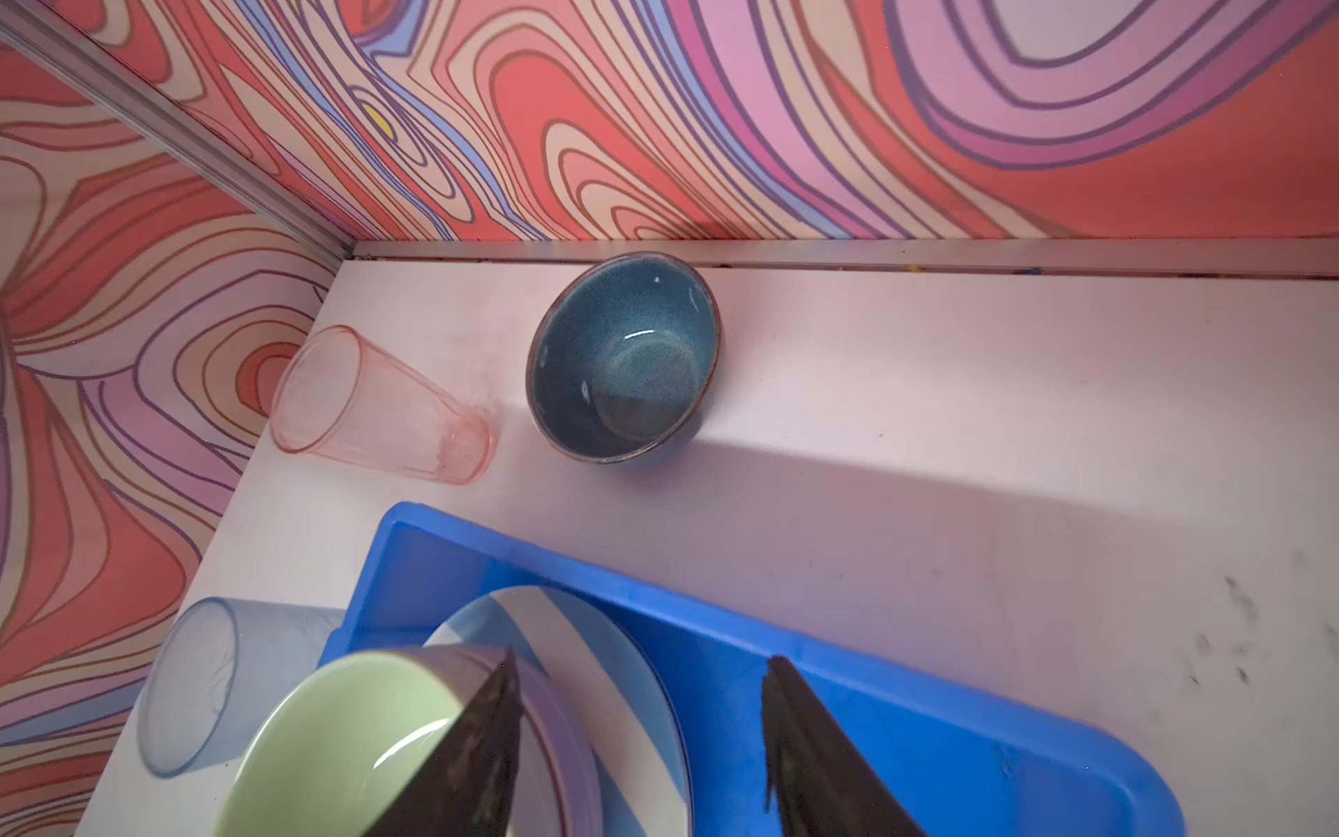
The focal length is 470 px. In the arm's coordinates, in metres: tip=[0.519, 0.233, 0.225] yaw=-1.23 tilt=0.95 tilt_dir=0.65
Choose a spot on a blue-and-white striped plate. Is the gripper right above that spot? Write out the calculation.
Blue-and-white striped plate: pixel (537, 620)
Spot straight below the gripper: (748, 658)
Error right in the image ≈ -0.139 m
Error up in the image ≈ 0.018 m
Image right, in the arm's axes = (cos(yaw), sin(yaw)) = (cos(-1.23), sin(-1.23)) = (0.334, -0.942)
Image up, in the arm's axes = (-sin(yaw), cos(yaw)) = (0.942, 0.334)
Move = error right × image right + error up × image up = -0.139 × (0.334, -0.942) + 0.018 × (0.942, 0.334) = (-0.029, 0.137) m
Goal = tip + move = (0.519, 0.233) + (-0.029, 0.137) = (0.490, 0.370) m
Length of the move = √((-0.029)² + 0.137²) = 0.140 m
Lined up (within 0.02 m)? 0.140 ≥ 0.02, so no
